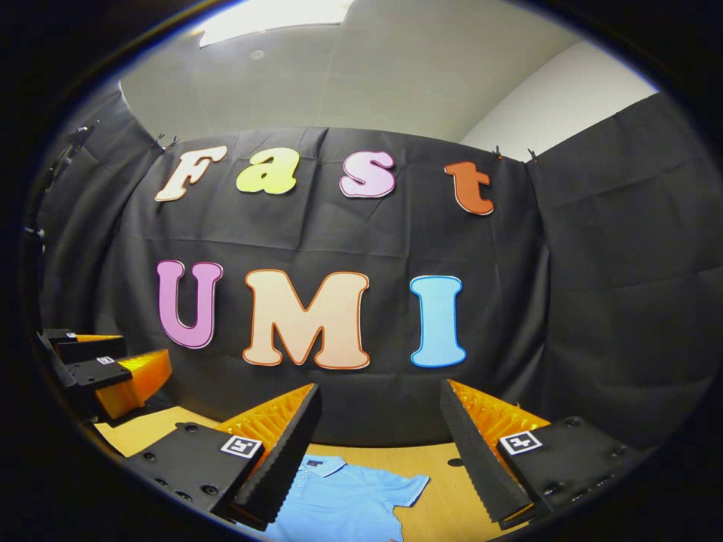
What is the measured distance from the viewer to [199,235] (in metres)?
0.624

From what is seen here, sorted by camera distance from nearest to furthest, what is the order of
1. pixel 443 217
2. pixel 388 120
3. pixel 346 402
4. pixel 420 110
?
pixel 346 402, pixel 443 217, pixel 420 110, pixel 388 120

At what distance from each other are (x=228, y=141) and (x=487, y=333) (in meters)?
1.278

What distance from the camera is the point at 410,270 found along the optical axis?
703 mm

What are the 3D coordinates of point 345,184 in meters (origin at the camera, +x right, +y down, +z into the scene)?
(-0.059, -0.333, 0.766)

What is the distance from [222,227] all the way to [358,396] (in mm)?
691

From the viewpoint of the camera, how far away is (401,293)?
0.678 meters

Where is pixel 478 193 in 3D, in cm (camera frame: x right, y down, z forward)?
(46.2, -36.1, 83.8)

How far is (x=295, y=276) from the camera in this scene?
66.1 centimetres

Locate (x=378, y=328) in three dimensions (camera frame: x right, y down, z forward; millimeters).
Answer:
(45, 179, 639)

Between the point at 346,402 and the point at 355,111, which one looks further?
the point at 355,111

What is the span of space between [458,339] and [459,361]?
76 millimetres

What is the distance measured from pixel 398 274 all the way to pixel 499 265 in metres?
0.367

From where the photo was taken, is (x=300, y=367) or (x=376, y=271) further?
(x=376, y=271)

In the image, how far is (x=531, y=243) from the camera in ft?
2.512

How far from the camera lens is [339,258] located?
695 mm

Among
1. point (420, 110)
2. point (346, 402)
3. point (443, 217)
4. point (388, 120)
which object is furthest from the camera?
point (388, 120)

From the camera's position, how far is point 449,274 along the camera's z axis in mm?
706

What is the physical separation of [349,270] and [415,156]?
0.599 m

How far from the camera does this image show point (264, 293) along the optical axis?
625 millimetres

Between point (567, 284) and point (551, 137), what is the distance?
142.0cm

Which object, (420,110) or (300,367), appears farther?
(420,110)

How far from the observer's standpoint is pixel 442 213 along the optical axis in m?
0.784
